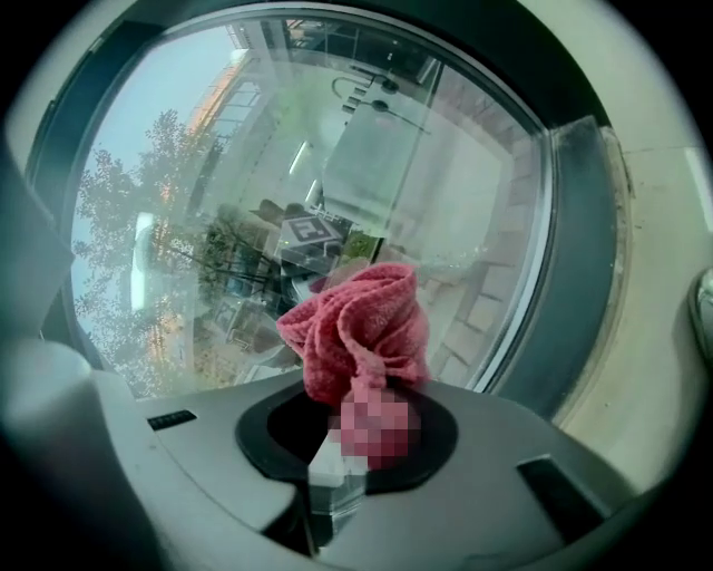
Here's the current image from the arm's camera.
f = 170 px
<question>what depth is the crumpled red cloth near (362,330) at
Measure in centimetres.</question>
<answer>8.4 cm</answer>
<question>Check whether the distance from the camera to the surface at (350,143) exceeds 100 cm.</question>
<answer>No</answer>
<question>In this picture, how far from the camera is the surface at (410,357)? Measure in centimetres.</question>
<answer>8.5 cm</answer>
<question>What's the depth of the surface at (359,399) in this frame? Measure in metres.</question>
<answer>0.070 m</answer>
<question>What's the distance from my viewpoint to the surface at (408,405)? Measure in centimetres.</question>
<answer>6.3 cm</answer>
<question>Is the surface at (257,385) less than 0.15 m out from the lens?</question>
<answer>Yes</answer>
